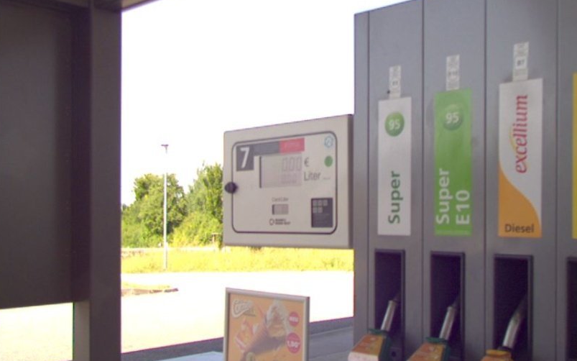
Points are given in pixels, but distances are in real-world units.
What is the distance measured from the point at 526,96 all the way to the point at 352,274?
70.5 feet

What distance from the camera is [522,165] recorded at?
1.41m

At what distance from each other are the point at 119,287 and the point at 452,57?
260 cm

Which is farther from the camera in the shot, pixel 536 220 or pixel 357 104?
pixel 357 104

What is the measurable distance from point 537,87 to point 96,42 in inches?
106

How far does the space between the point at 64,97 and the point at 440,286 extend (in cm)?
1505

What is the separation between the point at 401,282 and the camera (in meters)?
19.5

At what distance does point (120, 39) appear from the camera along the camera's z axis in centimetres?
391

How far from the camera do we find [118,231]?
12.4 ft

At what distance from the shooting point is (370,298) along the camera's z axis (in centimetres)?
1491

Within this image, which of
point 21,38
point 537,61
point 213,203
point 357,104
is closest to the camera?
point 537,61

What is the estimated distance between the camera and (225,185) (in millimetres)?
2023

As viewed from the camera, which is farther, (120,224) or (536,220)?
(120,224)

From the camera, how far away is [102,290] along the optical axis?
3734 millimetres

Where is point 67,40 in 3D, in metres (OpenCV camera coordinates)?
(-1.19, -0.72, 3.86)

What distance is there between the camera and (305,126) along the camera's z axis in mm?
2043

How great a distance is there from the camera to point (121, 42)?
12.9 feet

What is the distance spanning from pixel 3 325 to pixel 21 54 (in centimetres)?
821

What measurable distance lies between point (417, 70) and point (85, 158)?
8.32 feet

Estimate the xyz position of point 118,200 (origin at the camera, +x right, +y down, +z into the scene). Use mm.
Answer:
(-908, 109, 3803)

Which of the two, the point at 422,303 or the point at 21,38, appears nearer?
the point at 21,38

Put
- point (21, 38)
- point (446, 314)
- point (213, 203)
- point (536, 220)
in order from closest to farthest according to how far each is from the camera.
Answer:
point (536, 220), point (213, 203), point (21, 38), point (446, 314)

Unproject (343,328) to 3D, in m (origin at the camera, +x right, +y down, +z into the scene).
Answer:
(0.75, 2.03, 9.95)
